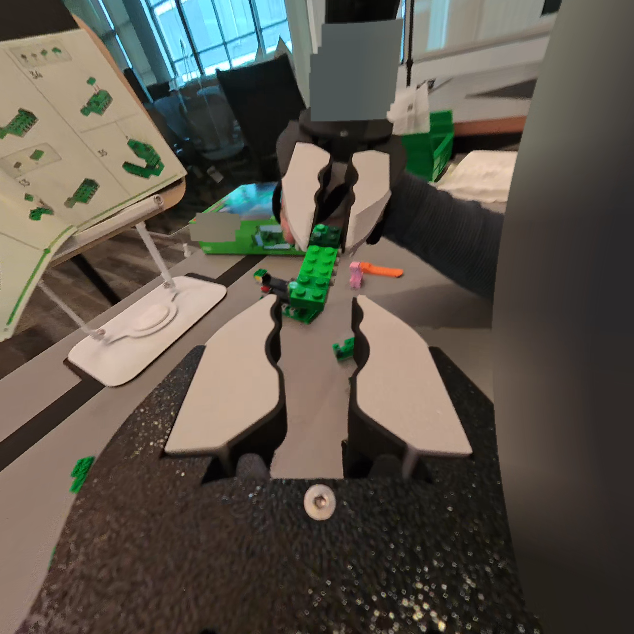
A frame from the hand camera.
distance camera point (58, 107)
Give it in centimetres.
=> About 31.0 centimetres
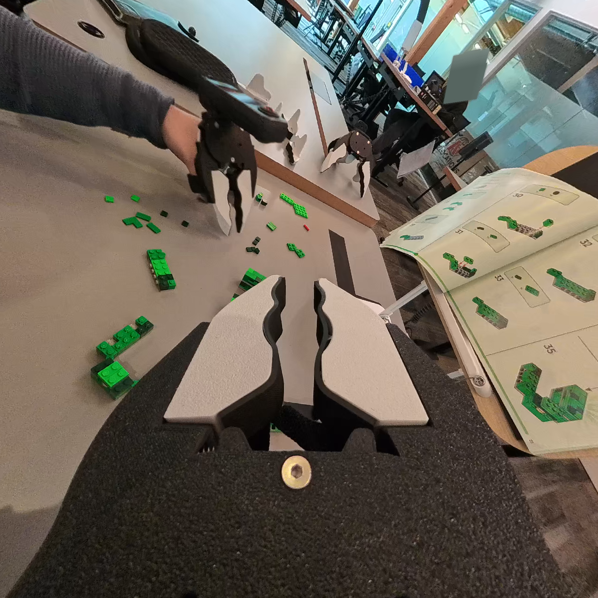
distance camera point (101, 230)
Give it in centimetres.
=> About 30.0 centimetres
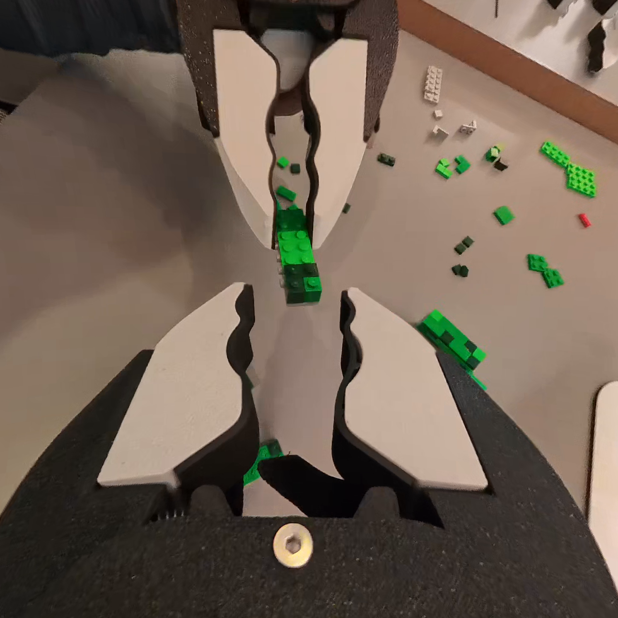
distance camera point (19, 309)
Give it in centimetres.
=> About 21.9 centimetres
